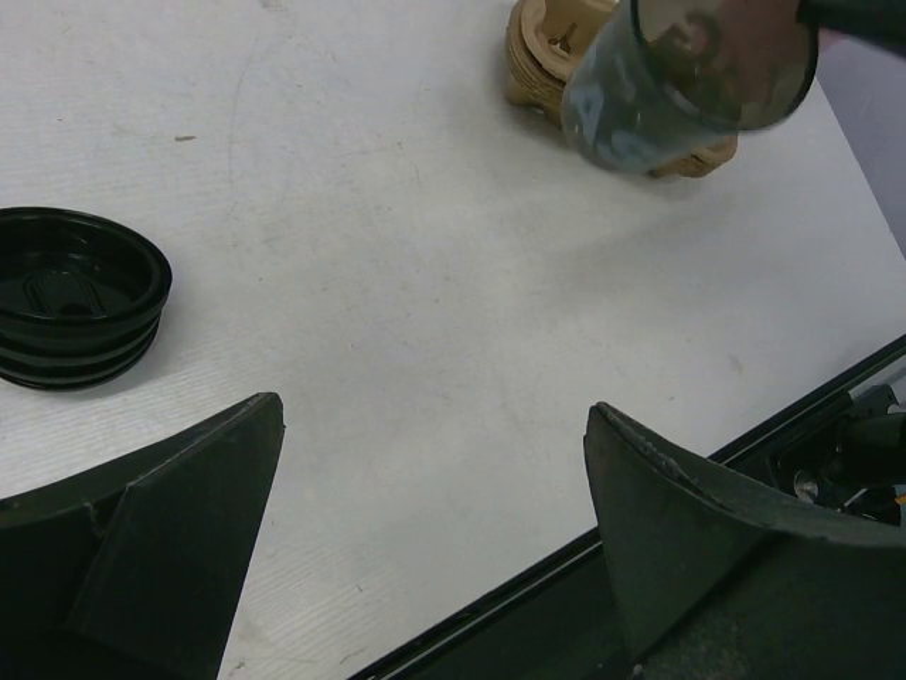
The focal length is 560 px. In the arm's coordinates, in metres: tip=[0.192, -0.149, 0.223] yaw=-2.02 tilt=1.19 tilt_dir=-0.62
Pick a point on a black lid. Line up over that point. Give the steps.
Black lid: pixel (87, 282)
Spot straight below the gripper: (307, 460)
Error right in the picture ≈ -0.124 m
Error up in the picture ≈ 0.082 m
Picture right, in the arm's axes = (cos(yaw), sin(yaw)) = (cos(-2.02), sin(-2.02)) = (-0.434, -0.901)
Picture up, in the arm's axes = (-sin(yaw), cos(yaw)) = (0.901, -0.434)
Move = error right × picture right + error up × picture up = -0.124 × (-0.434, -0.901) + 0.082 × (0.901, -0.434) = (0.128, 0.076) m
New position = tip + move = (0.192, -0.149) + (0.128, 0.076) = (0.320, -0.073) m
Distance to move = √(0.128² + 0.076²) = 0.149 m
Lined up to begin with (within 0.02 m)? 0.149 ≥ 0.02, so no
